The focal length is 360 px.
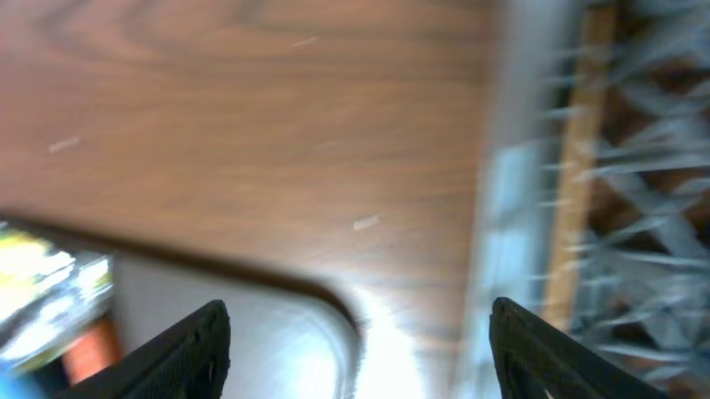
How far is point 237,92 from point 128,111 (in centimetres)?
10.9

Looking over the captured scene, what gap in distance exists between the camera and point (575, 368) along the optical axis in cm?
6.0

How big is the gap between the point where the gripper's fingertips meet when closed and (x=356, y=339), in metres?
0.182

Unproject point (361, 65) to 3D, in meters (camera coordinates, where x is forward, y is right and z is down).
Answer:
(0.255, 0.007, -0.094)

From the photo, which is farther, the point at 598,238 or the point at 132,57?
the point at 132,57

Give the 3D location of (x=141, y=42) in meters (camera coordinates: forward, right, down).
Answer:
(0.303, -0.179, -0.132)

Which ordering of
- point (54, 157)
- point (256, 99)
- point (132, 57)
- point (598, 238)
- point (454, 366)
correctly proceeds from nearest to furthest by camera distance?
point (598, 238) < point (454, 366) < point (256, 99) < point (132, 57) < point (54, 157)

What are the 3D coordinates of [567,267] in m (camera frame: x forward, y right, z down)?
(0.213, 0.128, 0.042)

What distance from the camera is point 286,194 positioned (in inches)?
10.85

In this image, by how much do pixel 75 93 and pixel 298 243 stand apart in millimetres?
253

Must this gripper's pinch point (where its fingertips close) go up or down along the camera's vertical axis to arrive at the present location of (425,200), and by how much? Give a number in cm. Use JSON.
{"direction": "up", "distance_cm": 3.3}

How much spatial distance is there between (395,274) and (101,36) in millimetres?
325

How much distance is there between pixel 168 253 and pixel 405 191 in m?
0.209

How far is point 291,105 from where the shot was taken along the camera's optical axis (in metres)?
0.271

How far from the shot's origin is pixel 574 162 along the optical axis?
21.5 centimetres

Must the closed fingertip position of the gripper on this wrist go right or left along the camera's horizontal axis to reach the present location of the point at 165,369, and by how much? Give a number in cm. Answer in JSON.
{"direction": "left", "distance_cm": 3.3}

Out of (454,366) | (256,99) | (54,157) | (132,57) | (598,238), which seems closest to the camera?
(598,238)

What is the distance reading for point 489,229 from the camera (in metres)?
0.238

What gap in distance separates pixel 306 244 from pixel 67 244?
232mm

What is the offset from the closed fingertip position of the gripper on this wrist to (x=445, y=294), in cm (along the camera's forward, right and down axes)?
(15.3, 6.5, 3.2)

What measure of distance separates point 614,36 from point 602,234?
116mm

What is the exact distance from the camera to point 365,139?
10.13 inches

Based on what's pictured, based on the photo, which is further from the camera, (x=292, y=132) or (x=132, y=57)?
(x=132, y=57)

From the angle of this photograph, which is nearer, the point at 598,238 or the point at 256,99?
the point at 598,238

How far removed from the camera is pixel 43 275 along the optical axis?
0.327 m

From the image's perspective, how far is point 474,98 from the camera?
237 millimetres

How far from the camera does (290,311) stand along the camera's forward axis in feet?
0.910
